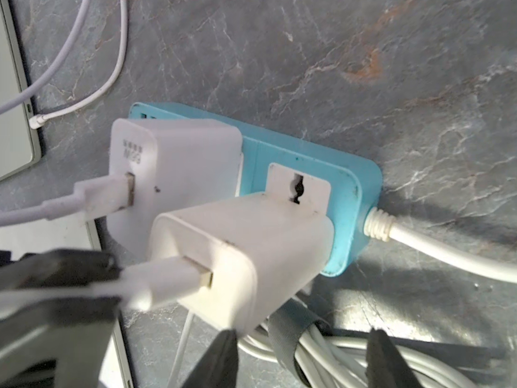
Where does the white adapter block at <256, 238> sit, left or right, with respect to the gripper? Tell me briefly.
Left, no doubt.
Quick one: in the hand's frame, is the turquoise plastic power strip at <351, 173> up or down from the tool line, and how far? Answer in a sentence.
The gripper should go 28 mm up.
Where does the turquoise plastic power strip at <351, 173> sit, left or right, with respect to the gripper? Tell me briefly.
Right, no doubt.
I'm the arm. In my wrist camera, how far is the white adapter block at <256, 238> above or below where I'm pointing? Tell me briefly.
Just 24 mm up.
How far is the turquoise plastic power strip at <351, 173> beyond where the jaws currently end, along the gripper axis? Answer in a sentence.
It's 55 mm.
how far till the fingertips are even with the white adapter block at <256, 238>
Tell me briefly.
About 20 mm.
